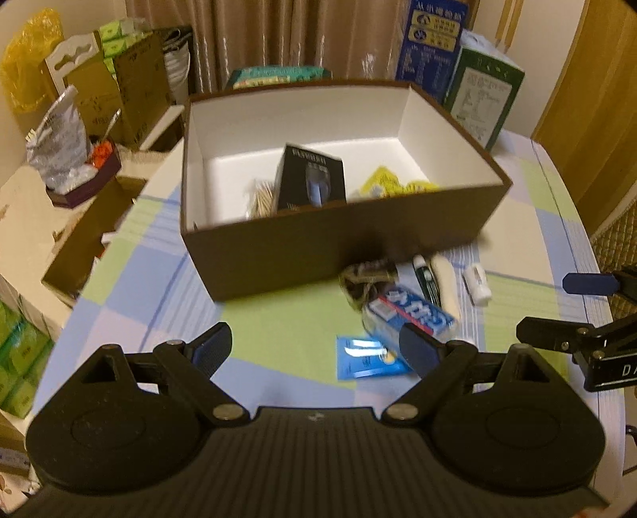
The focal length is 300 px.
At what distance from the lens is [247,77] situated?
1.781ft

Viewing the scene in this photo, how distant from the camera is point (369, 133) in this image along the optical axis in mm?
474

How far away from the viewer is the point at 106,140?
2.672 ft

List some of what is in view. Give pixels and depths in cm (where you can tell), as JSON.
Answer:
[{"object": "brown box", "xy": [334, 248], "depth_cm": 27.6}, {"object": "green carton", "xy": [483, 95], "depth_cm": 40.5}, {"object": "blue carton", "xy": [431, 44], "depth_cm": 36.3}, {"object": "green pack", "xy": [278, 76], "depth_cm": 52.4}, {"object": "black shaver carton", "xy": [311, 179], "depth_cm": 33.7}, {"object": "foil bag", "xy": [59, 135]}]

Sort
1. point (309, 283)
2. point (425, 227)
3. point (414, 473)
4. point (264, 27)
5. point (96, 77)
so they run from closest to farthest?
point (414, 473) < point (425, 227) < point (309, 283) < point (96, 77) < point (264, 27)

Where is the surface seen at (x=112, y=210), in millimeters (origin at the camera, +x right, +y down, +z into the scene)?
(-526, -113, 632)

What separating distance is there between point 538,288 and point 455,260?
145 millimetres

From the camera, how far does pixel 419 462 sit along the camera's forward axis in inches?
1.71

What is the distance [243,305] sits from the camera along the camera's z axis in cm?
30.3

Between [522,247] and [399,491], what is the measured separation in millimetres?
461

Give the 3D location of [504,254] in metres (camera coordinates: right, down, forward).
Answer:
(0.274, -0.001, 0.369)

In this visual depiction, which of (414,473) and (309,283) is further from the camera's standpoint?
(309,283)

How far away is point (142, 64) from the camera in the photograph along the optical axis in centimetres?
83.8

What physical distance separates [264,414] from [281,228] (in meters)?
0.181

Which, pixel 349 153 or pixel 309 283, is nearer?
pixel 309 283

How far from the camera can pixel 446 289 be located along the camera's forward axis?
30.6cm

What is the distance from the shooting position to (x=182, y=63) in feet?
3.680

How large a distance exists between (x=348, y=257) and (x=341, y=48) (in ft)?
4.432
